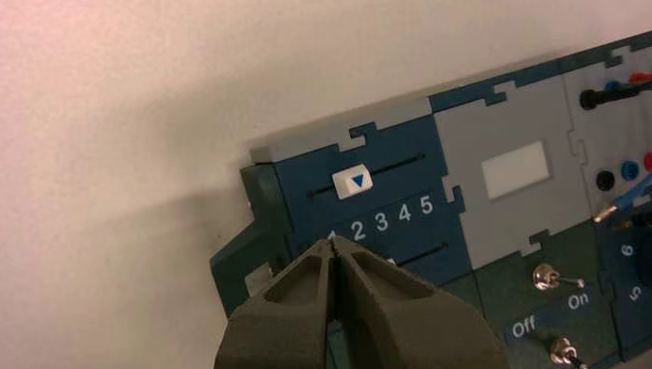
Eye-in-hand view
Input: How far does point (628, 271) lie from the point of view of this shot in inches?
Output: 11.6 inches
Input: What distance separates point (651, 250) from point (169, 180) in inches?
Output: 13.2 inches
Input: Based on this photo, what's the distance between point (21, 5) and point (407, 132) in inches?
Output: 10.0 inches
